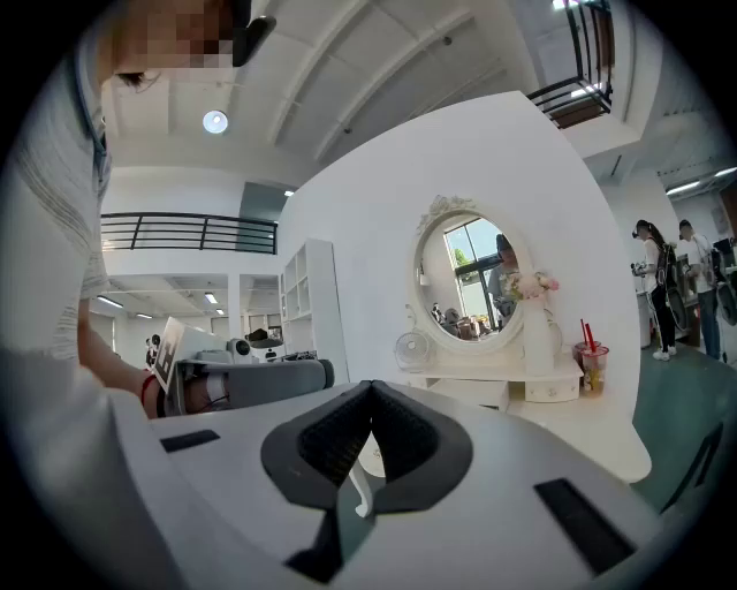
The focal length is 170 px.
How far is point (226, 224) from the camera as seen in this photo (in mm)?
2940

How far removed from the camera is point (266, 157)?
3.403 m

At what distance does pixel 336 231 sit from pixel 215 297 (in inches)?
163.95

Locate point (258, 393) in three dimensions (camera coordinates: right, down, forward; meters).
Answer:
(-0.074, 0.064, 0.092)

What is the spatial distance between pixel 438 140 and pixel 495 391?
3.881 ft

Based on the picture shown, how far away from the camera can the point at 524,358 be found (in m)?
0.493

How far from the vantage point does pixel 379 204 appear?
1.119 m

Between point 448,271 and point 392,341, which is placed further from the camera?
point 392,341

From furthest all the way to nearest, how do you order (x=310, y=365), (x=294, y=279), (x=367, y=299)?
(x=294, y=279)
(x=367, y=299)
(x=310, y=365)

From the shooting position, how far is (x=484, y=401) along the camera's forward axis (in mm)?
388

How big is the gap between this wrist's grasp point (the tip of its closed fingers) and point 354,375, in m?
1.379

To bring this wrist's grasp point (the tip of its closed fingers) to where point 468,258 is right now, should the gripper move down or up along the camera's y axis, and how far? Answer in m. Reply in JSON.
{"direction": "up", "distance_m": 0.218}

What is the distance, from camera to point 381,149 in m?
1.086

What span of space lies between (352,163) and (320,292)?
123.2 centimetres

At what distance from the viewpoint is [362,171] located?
1.272 m

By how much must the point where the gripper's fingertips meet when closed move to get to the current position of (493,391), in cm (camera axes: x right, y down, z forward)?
(37.3, 23.4, 31.5)

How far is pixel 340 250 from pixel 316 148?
4.681 meters

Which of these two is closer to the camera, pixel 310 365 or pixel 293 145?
pixel 310 365

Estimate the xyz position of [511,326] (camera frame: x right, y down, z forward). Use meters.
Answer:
(0.513, 0.113, 0.531)

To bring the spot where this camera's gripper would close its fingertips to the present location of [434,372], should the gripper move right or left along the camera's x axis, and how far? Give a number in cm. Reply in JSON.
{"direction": "right", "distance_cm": 27.4}

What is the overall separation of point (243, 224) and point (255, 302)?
186.6 centimetres

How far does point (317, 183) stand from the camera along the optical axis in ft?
6.466

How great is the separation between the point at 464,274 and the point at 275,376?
2.613ft

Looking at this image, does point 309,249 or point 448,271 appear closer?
point 448,271

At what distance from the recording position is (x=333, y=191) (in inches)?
63.90

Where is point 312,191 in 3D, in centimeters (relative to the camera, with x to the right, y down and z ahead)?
(-79.7, -139.9, 206.3)

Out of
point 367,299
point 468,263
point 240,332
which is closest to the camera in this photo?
point 468,263
